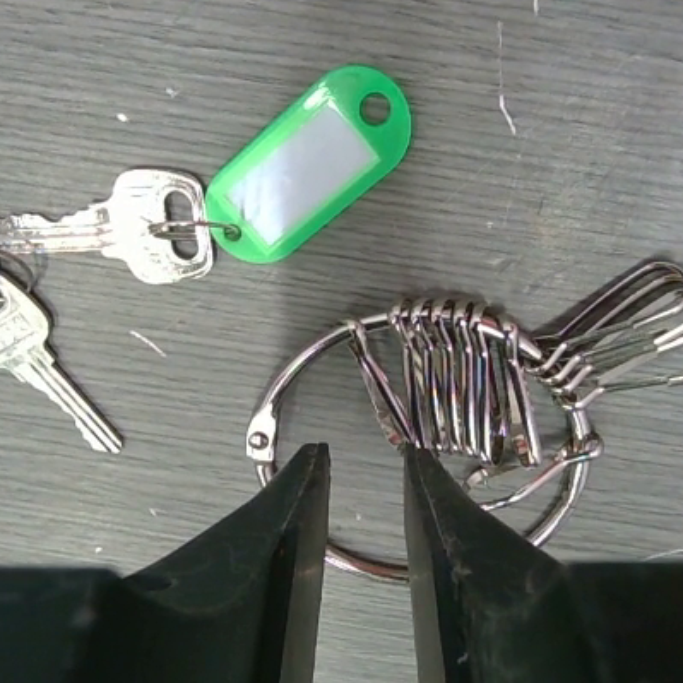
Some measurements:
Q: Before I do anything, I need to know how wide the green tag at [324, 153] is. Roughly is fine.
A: 2cm
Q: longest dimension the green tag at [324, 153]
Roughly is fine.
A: 5cm
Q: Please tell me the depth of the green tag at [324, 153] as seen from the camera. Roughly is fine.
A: 13cm
